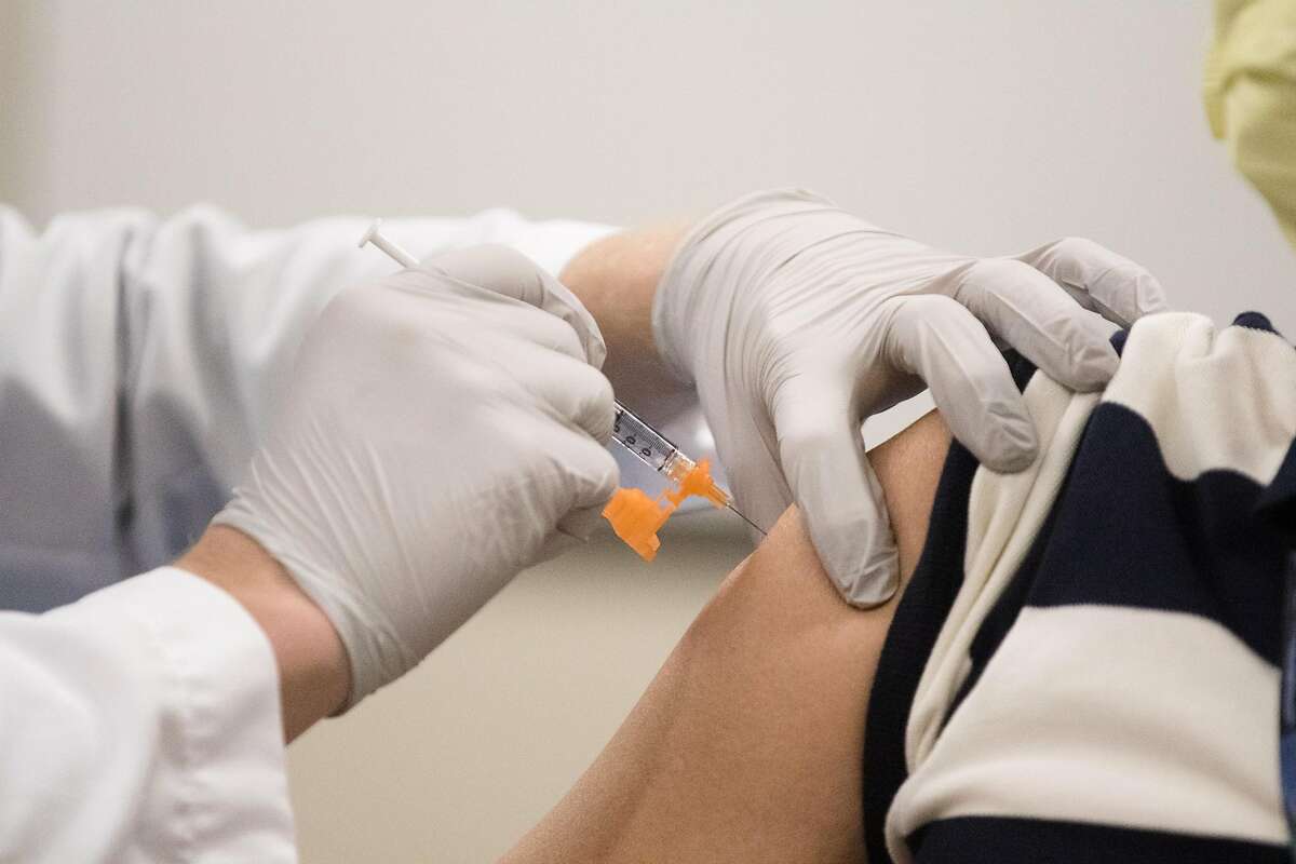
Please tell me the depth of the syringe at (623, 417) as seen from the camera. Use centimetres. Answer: 48.8 cm
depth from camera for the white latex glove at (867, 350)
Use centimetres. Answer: 47.0 cm
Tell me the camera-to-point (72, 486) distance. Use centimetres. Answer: 55.2 cm
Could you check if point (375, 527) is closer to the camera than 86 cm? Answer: yep
